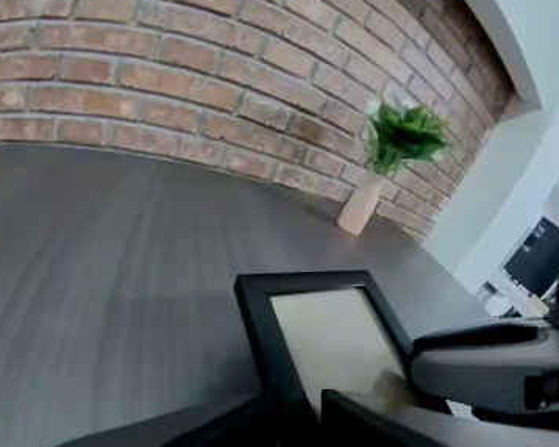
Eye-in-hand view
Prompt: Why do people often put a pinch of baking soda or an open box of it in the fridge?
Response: It helps absorb unpleasant smells from the food stored inside.

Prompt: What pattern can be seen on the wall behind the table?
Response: The wall has rows of staggered bricks with pale mortar lines between them.

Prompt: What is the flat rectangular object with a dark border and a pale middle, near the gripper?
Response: A picture frame

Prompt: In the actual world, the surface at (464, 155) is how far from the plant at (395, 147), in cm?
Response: 61.5 cm

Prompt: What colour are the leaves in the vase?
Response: The leaves are green.

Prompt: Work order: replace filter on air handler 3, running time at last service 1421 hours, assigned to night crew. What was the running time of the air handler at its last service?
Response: 1421 hours

